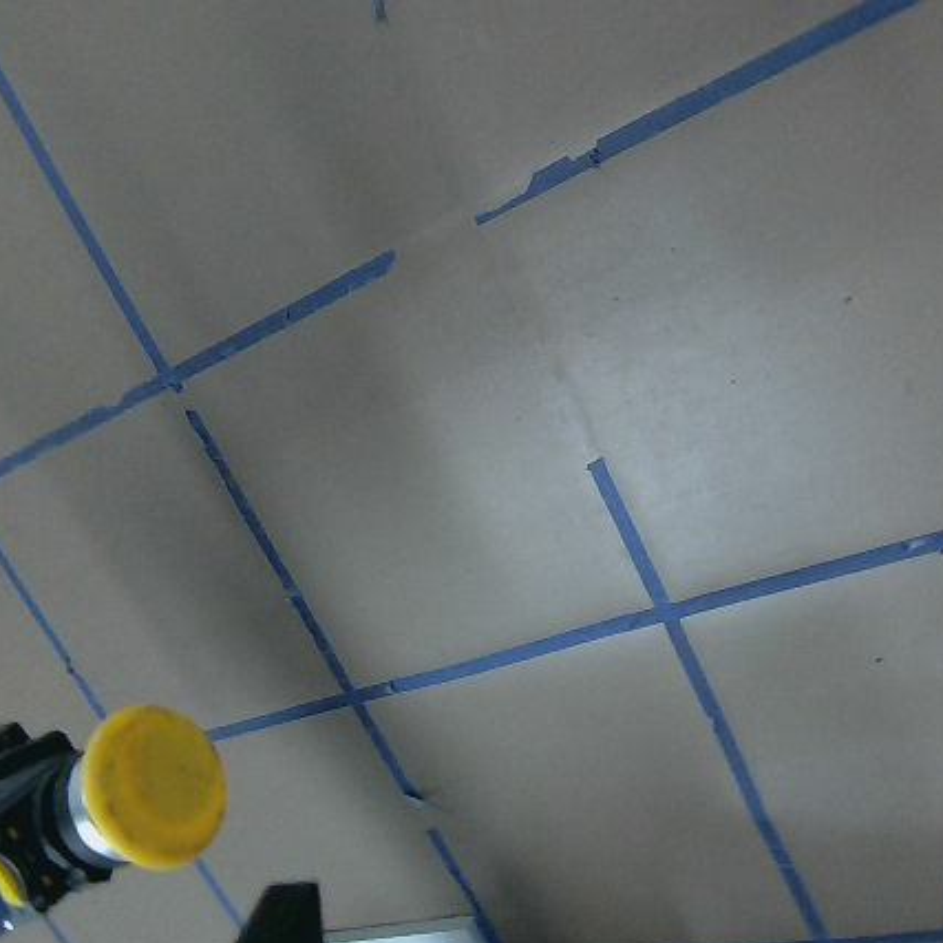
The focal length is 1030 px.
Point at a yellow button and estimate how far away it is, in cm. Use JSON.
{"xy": [153, 771], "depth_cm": 34.6}
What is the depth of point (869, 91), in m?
0.44
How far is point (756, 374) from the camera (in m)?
0.51
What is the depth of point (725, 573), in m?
0.56
